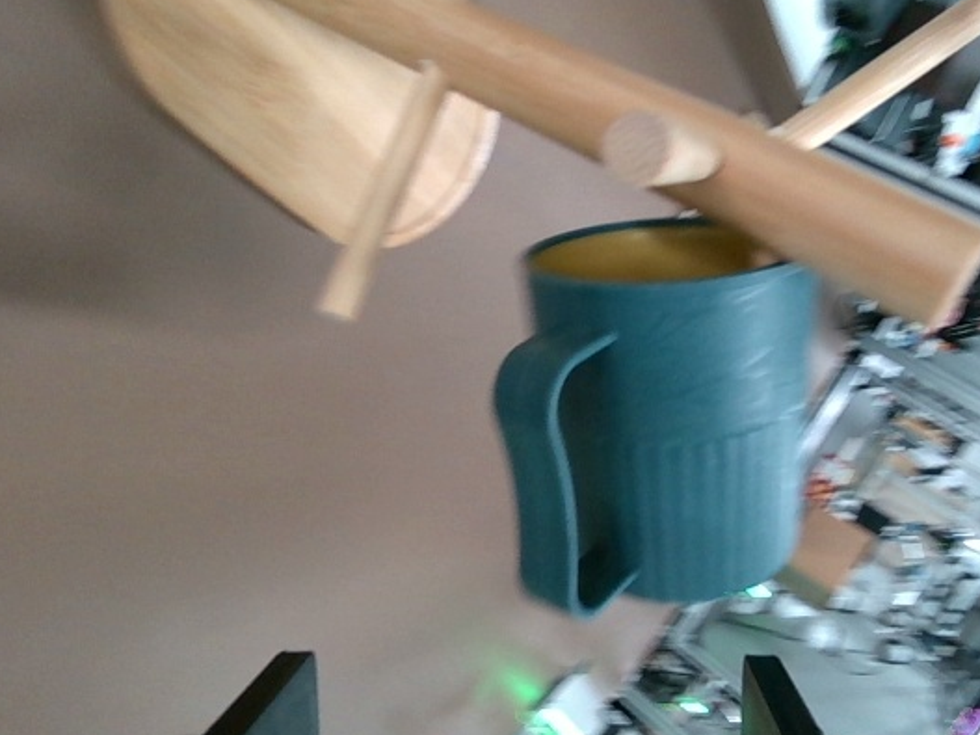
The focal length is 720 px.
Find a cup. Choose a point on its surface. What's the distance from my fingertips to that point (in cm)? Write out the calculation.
Where the fingertips would meet: at (533, 667), depth ≈ 16.4 cm
Cup: at (649, 406), depth ≈ 17.6 cm
Ahead = object depth - fingertip depth = 17.6 - 16.4 = 1.2 cm
Right of the fingertips ≈ 2.8 cm
Down from the fingertips ≈ -5.9 cm
Total distance = √(ahead² + right² + down²) = √(1.2² + 2.8² + (-5.9)²) = 6.6 cm
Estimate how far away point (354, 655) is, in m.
0.662
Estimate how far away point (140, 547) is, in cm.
39.6
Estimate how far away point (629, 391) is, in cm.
17.6
